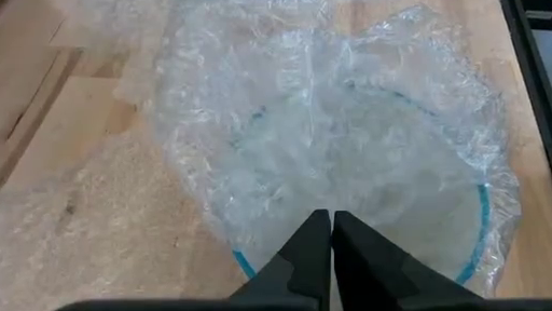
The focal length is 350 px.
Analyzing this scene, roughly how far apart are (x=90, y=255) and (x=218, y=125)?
111mm

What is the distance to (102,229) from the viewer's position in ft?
0.711

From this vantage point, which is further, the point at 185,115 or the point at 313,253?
the point at 185,115

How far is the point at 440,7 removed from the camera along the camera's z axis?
0.996ft

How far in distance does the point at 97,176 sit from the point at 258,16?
0.587ft

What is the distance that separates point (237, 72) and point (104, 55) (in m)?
0.113

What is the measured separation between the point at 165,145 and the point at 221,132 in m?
0.040

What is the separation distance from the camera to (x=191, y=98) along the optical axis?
261 millimetres

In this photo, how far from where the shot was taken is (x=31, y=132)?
0.256 meters

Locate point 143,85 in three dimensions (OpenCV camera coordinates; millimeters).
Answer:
(-99, -52, 273)

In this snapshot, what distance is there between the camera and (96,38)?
303 millimetres

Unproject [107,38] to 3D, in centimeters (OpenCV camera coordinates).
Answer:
(-13.9, -9.7, 30.3)

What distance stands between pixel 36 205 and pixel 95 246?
0.167 feet

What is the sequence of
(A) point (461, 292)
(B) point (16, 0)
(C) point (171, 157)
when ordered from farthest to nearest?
1. (B) point (16, 0)
2. (C) point (171, 157)
3. (A) point (461, 292)

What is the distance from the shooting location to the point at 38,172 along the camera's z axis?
239mm

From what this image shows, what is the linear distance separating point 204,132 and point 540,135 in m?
0.238

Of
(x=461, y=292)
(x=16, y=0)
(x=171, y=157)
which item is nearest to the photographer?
(x=461, y=292)

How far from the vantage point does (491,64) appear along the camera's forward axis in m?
0.266

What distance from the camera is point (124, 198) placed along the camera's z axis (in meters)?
0.227

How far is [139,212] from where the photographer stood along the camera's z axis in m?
0.221

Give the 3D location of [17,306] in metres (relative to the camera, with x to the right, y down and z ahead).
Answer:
(-0.140, 0.082, 0.196)

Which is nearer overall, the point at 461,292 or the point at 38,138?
the point at 461,292
